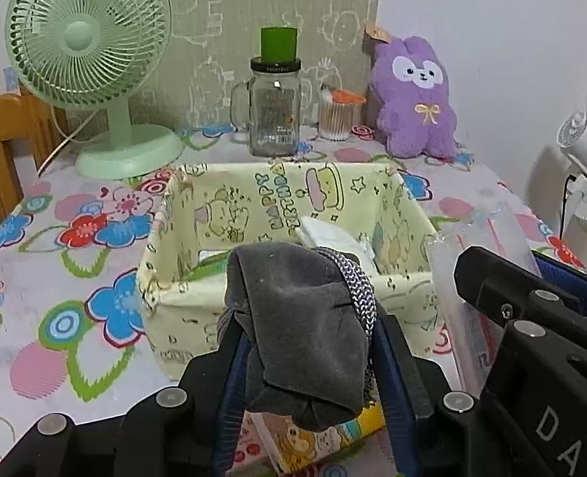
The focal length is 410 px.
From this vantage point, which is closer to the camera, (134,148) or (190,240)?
(190,240)

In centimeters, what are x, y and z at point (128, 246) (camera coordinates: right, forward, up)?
(-17.4, 40.4, -0.9)

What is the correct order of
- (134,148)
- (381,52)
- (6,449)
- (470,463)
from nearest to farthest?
(470,463), (6,449), (134,148), (381,52)

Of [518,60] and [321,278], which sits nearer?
[321,278]

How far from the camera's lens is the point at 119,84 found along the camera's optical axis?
438 millimetres

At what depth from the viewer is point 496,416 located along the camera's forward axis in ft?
0.209

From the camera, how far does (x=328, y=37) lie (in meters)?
0.629

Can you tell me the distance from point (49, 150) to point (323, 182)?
55.1 cm

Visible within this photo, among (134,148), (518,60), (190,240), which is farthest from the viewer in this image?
(518,60)

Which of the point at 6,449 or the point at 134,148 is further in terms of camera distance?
the point at 134,148

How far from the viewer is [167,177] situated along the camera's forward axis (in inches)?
21.07

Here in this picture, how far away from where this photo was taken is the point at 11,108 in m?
0.566

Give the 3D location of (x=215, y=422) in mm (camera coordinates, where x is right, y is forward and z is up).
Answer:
(-15, 72, -36)

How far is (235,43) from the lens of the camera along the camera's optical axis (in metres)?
0.616

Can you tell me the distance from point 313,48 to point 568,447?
2.269 feet

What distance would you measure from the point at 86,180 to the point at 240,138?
10.14 inches

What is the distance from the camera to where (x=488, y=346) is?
13.2cm

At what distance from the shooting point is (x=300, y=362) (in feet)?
0.318

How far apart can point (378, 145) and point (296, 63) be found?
203mm

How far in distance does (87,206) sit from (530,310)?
0.498 meters

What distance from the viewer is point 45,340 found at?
0.961 ft

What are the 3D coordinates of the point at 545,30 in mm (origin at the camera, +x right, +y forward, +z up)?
(523, 641, 429)

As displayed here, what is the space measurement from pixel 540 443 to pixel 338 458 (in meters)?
0.213
